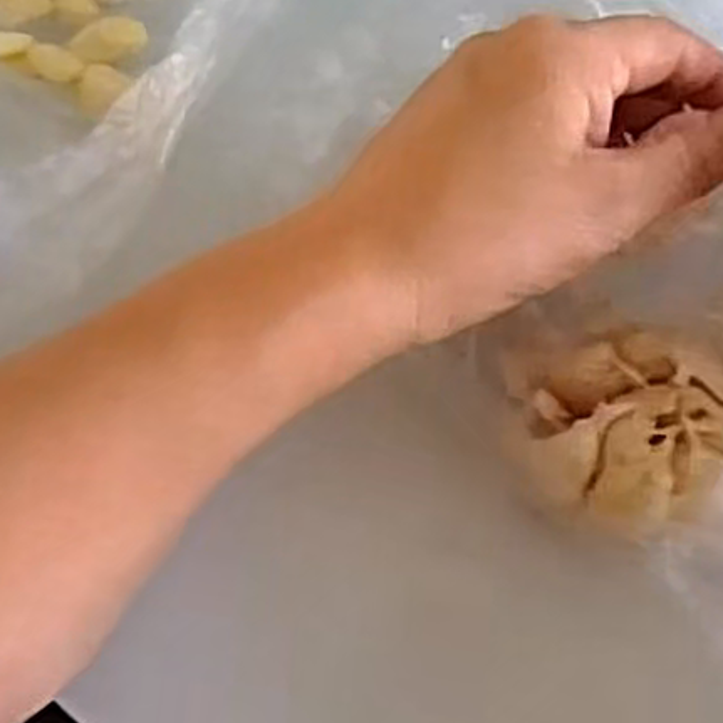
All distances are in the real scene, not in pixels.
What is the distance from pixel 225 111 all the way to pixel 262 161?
19mm

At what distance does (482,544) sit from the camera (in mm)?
310

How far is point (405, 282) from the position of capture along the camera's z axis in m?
0.259

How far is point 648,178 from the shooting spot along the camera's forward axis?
27.4 centimetres

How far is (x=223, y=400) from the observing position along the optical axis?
0.254 meters

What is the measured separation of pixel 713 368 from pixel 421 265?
86 mm

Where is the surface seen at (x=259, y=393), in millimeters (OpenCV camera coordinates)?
(-23, 7, 256)

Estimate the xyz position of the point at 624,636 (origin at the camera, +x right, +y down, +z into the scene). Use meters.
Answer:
(0.064, 0.068, 0.309)

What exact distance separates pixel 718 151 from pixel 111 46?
19.7 cm

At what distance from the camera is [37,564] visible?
9.71 inches

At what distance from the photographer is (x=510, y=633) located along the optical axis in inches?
12.03

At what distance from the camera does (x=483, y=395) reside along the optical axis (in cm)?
32.1

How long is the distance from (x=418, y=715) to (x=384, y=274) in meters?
0.112

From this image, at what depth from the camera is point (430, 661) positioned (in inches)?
11.82

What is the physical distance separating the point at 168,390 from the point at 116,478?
0.023 m

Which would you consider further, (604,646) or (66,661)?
(604,646)

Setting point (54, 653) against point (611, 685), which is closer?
point (54, 653)

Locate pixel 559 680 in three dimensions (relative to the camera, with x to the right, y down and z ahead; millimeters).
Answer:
(47, 78, 304)

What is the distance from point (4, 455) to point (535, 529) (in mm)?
142

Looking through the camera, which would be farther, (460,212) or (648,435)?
(648,435)

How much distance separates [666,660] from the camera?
12.02 inches
